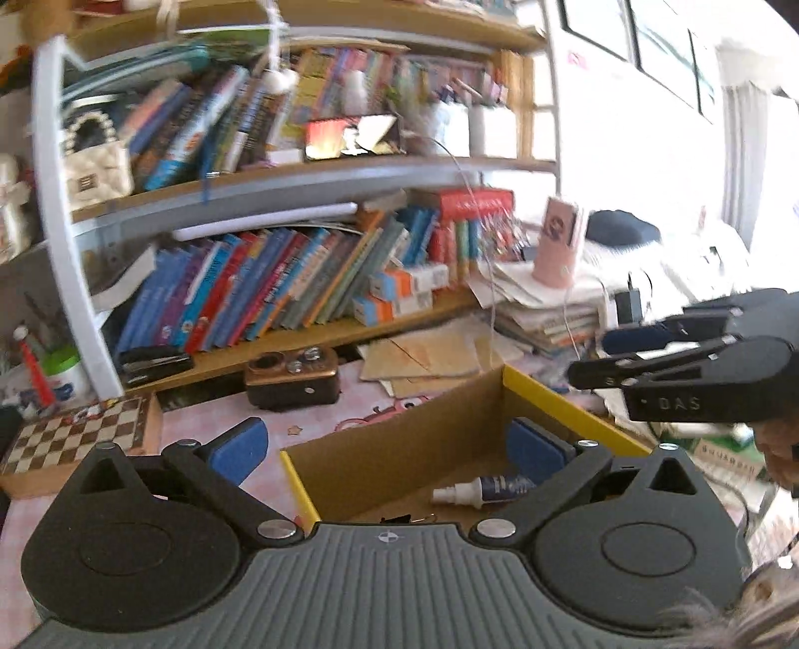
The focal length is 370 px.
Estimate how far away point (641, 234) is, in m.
1.048
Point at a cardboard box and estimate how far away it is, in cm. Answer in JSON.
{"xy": [400, 449], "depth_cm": 33.2}
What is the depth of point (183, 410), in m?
0.517
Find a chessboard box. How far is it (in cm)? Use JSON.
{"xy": [75, 439], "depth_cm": 36.8}
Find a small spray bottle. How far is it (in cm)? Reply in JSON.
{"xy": [480, 490], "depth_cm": 32.6}
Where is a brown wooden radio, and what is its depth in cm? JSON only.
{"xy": [295, 382], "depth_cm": 49.5}
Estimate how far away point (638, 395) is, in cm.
14.1
